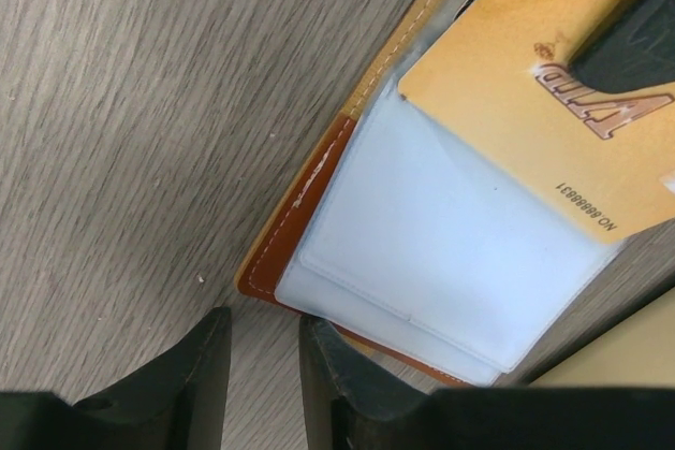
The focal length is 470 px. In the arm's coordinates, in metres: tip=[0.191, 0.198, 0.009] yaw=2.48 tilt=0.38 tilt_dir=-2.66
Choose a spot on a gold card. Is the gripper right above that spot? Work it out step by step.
Gold card: pixel (619, 157)
Where the gripper would land: (260, 311)
Error right in the image ≈ 0.089 m
Error up in the image ≈ 0.054 m
Image right, in the arm's axes = (cos(yaw), sin(yaw)) = (cos(2.48), sin(2.48)) = (-0.789, 0.614)
Image up, in the arm's axes = (-sin(yaw), cos(yaw)) = (-0.614, -0.789)
Move = error right × image right + error up × image up = 0.089 × (-0.789, 0.614) + 0.054 × (-0.614, -0.789) = (-0.103, 0.012) m
Target = tip + move = (0.191, 0.198) + (-0.103, 0.012) = (0.088, 0.210) m
Distance to move = √((-0.103)² + 0.012²) = 0.104 m
Lined up (within 0.02 m)? 0.104 ≥ 0.02, so no
